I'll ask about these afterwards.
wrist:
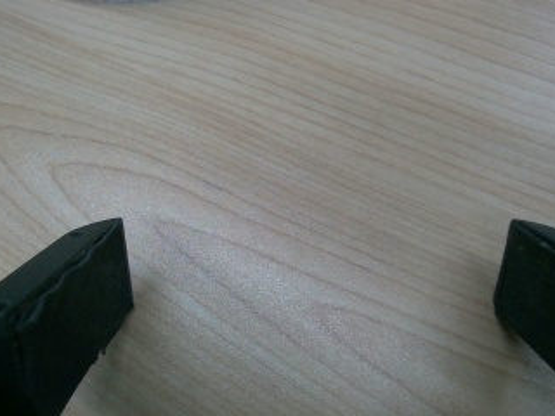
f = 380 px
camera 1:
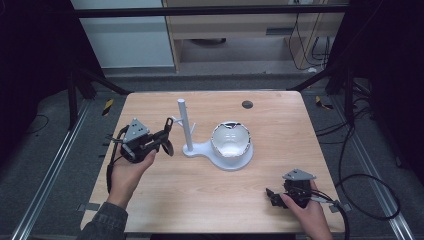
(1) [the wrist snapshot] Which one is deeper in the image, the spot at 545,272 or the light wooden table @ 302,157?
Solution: the light wooden table @ 302,157
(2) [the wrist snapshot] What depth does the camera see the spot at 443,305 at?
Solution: around 3.6 inches
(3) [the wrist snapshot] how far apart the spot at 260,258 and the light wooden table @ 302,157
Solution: around 1.3 inches
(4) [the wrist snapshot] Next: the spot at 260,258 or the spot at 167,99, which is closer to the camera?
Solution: the spot at 260,258
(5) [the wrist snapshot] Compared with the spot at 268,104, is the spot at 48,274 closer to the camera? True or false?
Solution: true
